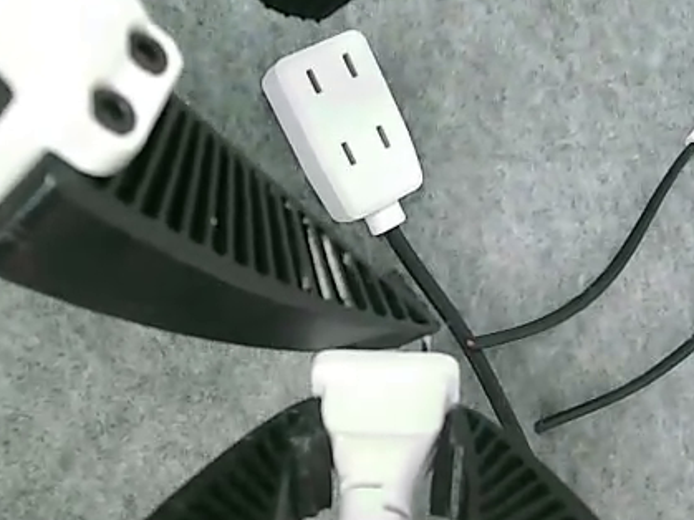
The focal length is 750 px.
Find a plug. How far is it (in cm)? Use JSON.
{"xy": [330, 95], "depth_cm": 22.2}
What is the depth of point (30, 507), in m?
0.208
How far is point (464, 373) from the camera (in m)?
0.254
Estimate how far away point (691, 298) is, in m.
0.291
